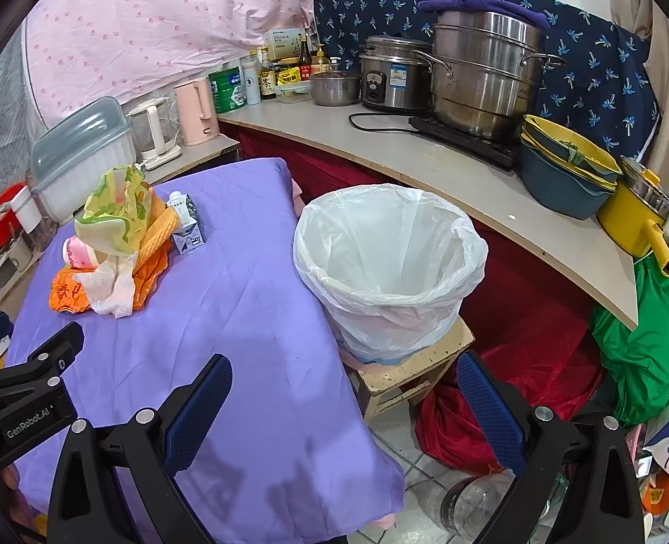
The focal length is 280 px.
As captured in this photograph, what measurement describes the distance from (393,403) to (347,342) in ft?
1.399

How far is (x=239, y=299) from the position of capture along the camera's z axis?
330 millimetres

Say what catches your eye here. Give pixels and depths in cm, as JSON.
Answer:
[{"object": "bin", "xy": [390, 265], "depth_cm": 53.4}, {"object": "rice cooker", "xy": [391, 84], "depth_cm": 67.4}, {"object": "curved bench", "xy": [433, 175], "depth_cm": 46.3}]

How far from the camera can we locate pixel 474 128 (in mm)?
511

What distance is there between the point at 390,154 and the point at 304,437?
517mm

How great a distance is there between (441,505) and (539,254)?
84.7 centimetres

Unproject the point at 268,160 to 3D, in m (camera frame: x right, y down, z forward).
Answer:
(-0.156, -0.261, 0.601)

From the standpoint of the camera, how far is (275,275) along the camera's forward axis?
35.6cm

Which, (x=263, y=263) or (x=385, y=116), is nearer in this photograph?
(x=263, y=263)

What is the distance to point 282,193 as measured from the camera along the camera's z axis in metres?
0.499

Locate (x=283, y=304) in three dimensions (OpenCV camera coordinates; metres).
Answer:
(-0.061, 0.039, 0.325)

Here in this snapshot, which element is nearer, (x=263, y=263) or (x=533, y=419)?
(x=533, y=419)

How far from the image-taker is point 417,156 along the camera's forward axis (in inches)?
20.61

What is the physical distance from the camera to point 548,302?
426 mm

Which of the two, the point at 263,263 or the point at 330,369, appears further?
the point at 263,263

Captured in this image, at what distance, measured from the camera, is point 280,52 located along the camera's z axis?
0.967m

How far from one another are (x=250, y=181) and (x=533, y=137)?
567mm

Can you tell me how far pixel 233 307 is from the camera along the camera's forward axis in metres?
0.322
